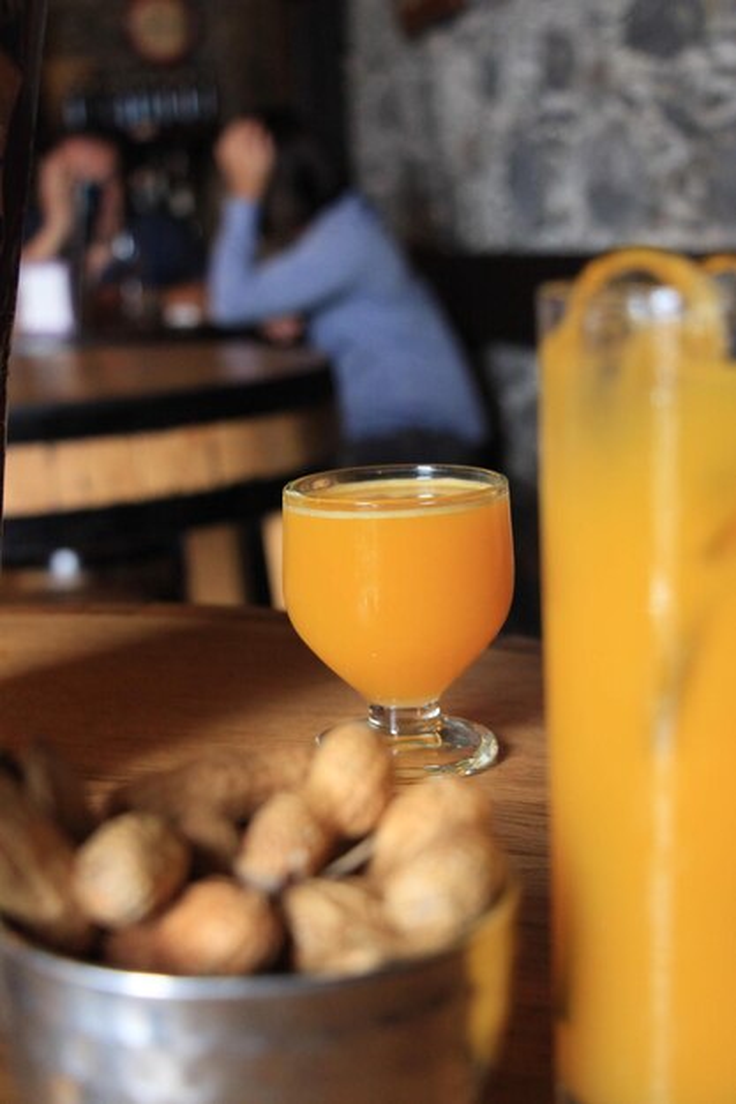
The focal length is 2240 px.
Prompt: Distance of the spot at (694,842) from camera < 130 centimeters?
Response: Yep.

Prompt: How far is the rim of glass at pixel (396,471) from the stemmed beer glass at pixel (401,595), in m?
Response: Approx. 0.070 meters.

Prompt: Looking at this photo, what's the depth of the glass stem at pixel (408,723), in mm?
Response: Approx. 778 millimeters.

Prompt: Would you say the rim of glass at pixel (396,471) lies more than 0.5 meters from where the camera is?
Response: Yep.

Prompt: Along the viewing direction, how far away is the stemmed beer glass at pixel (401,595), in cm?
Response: Approx. 74.6 centimeters.

